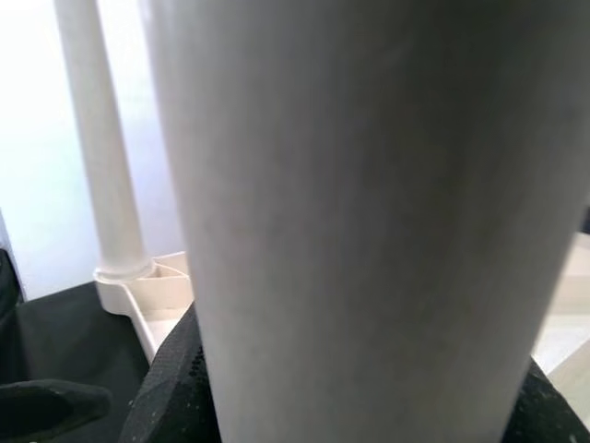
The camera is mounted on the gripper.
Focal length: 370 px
[INFO] the spot at pixel (467, 191) distance from lens: 4.5 cm
[INFO] distance from camera to the spot at pixel (351, 199): 4.6 cm
[INFO] depth of the spot at pixel (351, 154): 4.4 cm
[INFO] range to the spot at pixel (574, 18): 4.0 cm
[INFO] the spot at pixel (102, 221) depth: 34.9 cm
[INFO] the spot at pixel (155, 412) distance from lens: 6.0 cm
[INFO] straight-line distance the spot at pixel (155, 412) to the spot at pixel (477, 358): 5.1 cm
[INFO] distance from camera to the spot at pixel (477, 358): 5.6 cm
